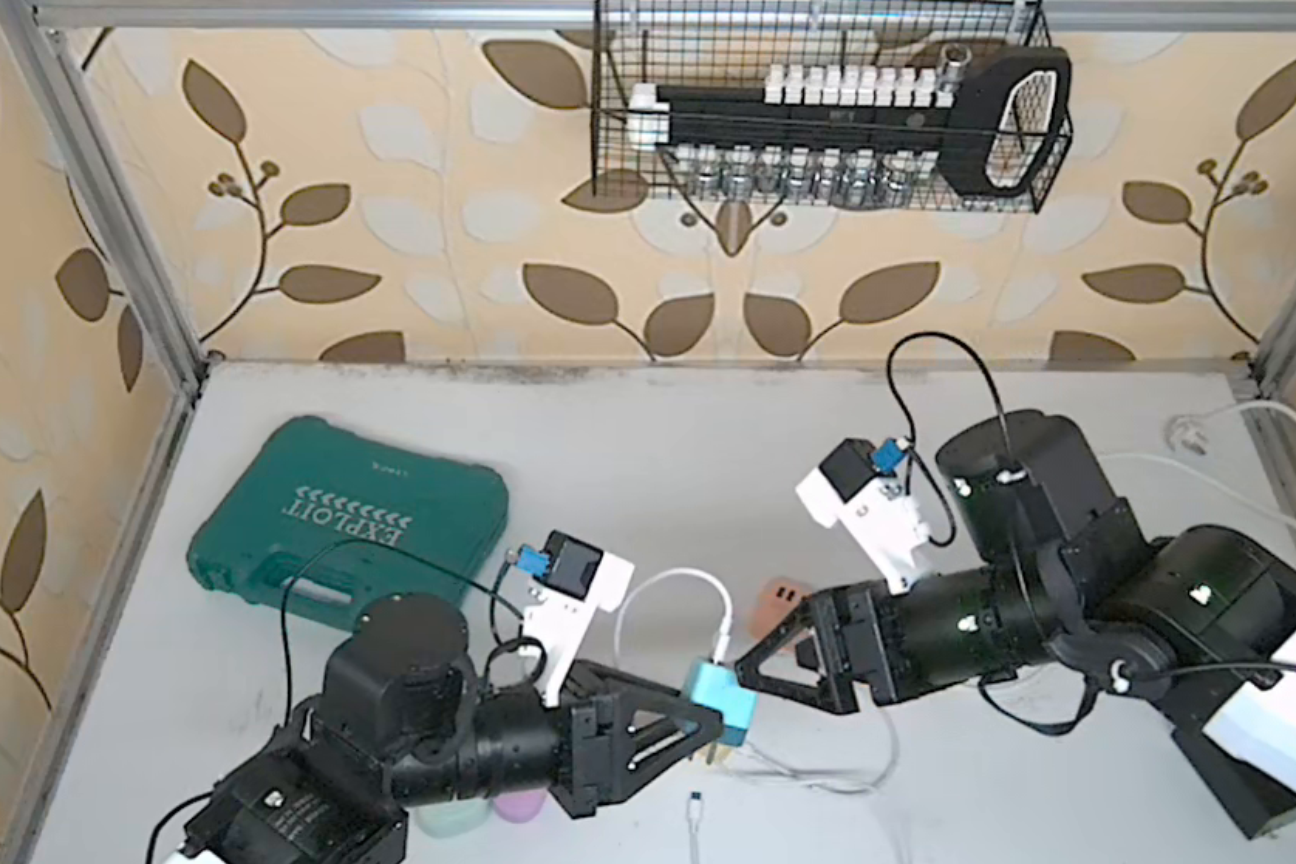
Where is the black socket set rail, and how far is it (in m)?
(723, 144), 0.869 m
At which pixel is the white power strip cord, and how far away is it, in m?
(1186, 433), 1.131 m
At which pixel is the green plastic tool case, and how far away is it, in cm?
(320, 523), 104.0 cm
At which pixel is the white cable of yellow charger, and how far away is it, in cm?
(896, 812), 91.6 cm
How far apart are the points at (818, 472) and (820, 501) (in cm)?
1.7
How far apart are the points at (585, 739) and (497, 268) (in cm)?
68.9
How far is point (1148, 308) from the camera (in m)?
1.189
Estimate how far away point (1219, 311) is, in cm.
120.8
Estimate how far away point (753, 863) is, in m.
0.881
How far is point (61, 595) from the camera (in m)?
1.043
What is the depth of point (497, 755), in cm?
60.2
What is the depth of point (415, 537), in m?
1.034
